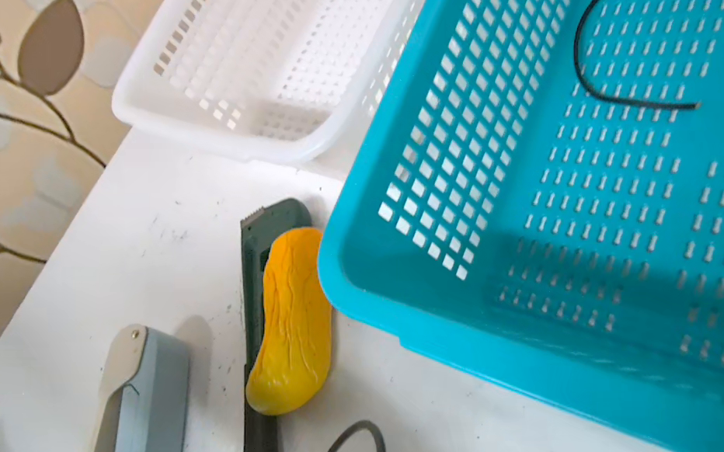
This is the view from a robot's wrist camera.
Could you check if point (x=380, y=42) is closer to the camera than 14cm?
No
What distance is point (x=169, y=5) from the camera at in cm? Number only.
46.6
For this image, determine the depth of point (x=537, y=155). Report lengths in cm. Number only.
32.6
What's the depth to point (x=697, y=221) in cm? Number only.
25.7
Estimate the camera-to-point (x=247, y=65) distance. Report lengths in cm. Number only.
50.6
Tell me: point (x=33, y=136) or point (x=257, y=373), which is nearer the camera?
point (x=257, y=373)
